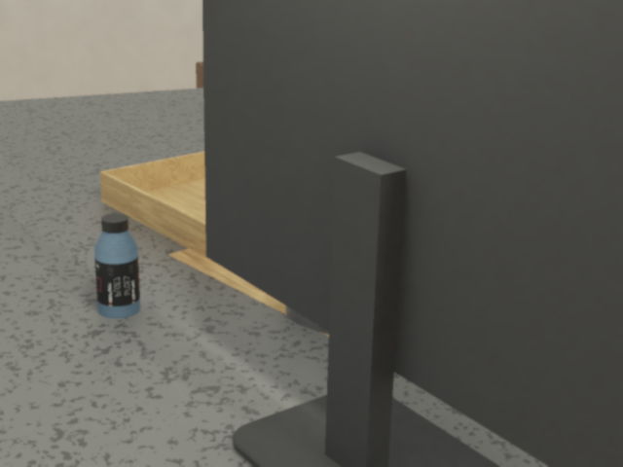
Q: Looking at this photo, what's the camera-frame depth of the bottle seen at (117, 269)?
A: 43.9 inches
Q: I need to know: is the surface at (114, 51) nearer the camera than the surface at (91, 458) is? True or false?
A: false
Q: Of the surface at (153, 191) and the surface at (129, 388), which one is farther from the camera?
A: the surface at (153, 191)
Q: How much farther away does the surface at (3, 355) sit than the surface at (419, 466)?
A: 7.4 inches
